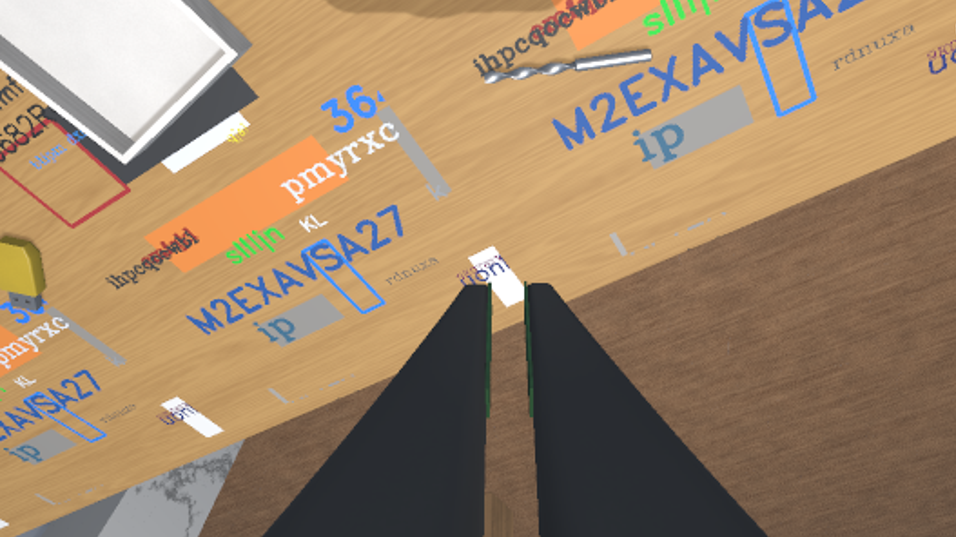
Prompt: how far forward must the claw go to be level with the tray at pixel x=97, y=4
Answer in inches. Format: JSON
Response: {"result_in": 4.8}

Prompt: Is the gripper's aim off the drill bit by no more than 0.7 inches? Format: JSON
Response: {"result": false}

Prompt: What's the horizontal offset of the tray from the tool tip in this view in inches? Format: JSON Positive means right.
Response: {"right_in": -5.9}

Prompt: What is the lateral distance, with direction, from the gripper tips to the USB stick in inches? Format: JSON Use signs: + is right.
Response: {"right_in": -9.2}

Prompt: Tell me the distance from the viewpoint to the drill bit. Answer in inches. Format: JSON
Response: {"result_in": 7.9}

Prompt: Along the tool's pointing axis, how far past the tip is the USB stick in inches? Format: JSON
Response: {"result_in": 4.5}

